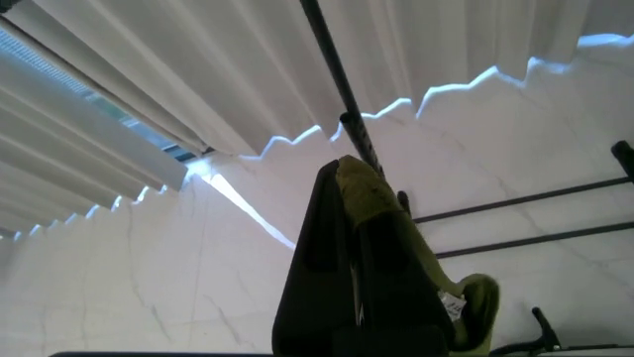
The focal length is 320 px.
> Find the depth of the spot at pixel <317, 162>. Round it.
Somewhere near 60 inches.
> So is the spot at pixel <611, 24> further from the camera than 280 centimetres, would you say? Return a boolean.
false
